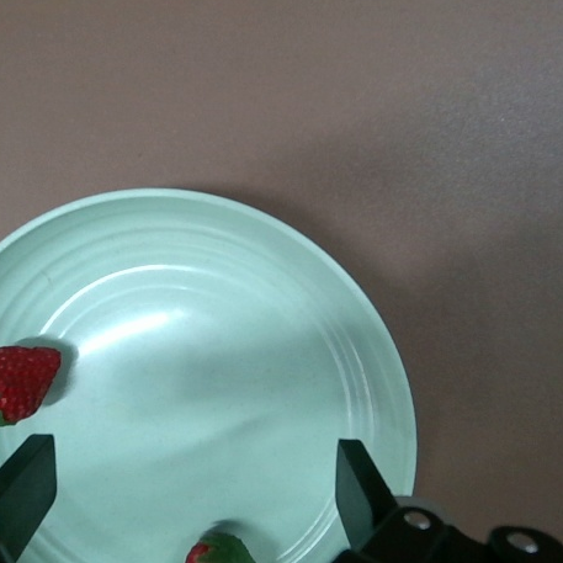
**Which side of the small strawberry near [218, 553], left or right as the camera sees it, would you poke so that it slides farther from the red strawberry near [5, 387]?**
Left.

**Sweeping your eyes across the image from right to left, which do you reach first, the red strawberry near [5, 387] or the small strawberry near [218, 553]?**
The small strawberry.

